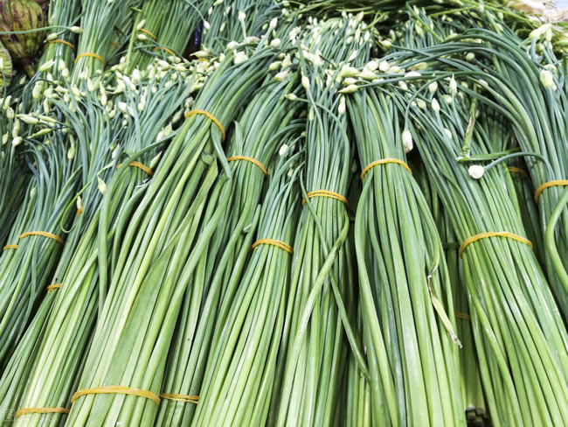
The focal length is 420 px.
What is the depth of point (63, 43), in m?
0.618
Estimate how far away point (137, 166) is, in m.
0.373
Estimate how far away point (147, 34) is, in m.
0.647
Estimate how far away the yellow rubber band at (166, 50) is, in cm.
63.9
